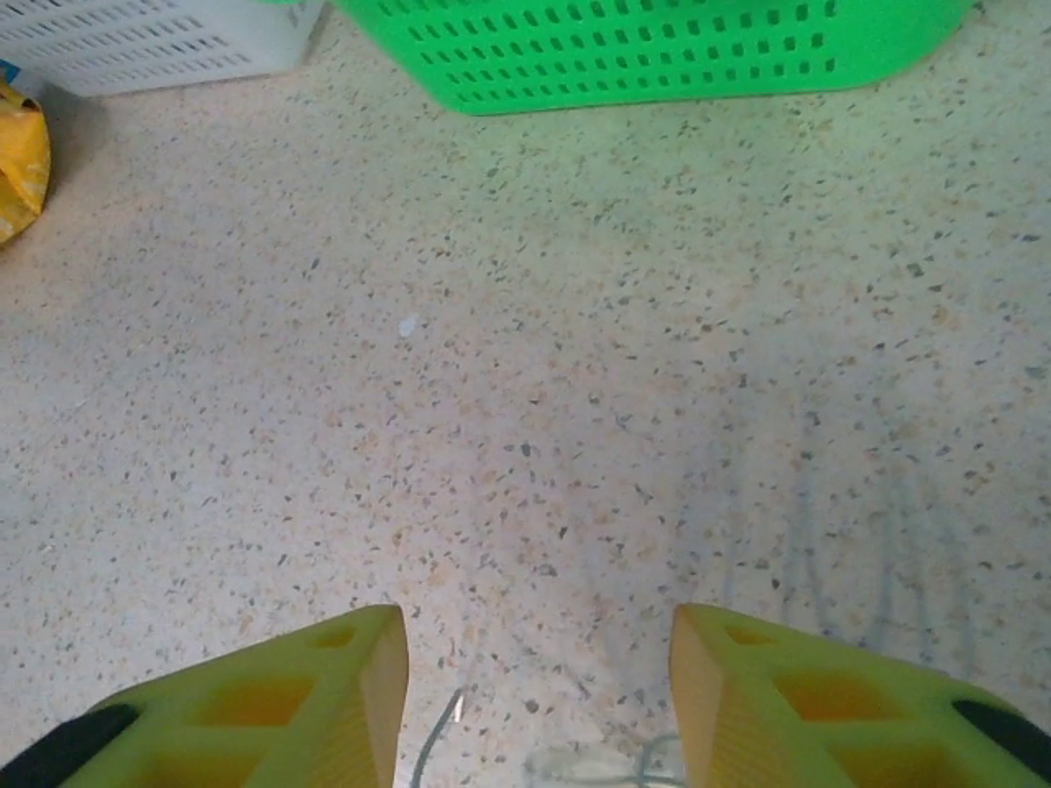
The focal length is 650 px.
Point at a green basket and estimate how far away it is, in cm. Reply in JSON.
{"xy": [486, 56], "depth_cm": 21.8}
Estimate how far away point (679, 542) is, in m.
0.18
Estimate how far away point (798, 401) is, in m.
0.18
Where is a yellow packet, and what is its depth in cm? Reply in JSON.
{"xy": [35, 168], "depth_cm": 36.4}
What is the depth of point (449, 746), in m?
0.18
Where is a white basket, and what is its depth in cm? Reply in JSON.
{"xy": [92, 48], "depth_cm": 33.1}
